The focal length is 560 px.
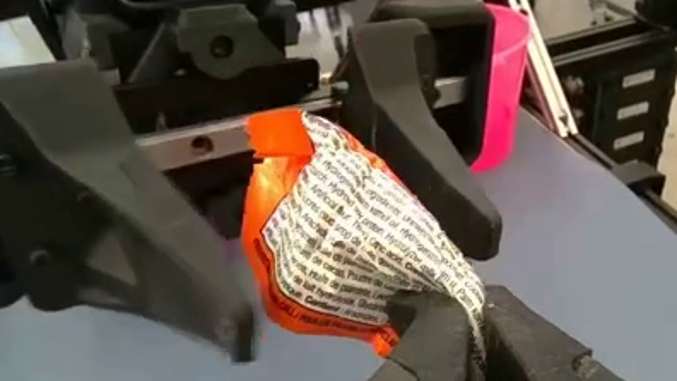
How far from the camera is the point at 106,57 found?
0.553ft

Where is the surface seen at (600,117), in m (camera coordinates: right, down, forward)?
(0.321, -0.091, 0.647)

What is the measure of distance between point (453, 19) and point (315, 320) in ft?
0.39

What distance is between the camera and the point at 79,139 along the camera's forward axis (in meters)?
0.13

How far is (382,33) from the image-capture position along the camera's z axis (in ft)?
0.52

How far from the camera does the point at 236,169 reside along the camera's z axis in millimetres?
175

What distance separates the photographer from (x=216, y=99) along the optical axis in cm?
16.9

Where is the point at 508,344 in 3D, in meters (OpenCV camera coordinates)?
(0.024, 0.022, 0.076)

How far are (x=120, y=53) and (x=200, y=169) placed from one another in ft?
0.12

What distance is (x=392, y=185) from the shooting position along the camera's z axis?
105 mm

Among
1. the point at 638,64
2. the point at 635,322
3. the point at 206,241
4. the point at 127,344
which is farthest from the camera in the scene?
the point at 638,64

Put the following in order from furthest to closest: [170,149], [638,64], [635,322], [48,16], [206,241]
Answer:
[638,64] → [635,322] → [48,16] → [170,149] → [206,241]

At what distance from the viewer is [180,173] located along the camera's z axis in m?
0.17

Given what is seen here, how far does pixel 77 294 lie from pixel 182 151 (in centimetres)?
4.5

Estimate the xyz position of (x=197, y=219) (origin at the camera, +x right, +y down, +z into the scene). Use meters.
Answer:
(-0.027, 0.006, 0.113)

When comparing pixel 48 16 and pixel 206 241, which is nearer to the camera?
pixel 206 241

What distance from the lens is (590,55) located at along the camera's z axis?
0.61 m

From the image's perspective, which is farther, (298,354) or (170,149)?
(298,354)

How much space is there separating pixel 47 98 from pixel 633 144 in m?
0.71

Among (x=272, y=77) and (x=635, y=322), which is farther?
(x=635, y=322)

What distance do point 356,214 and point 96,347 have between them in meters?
0.38

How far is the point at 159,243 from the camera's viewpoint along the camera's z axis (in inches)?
4.23

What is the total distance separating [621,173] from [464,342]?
440mm
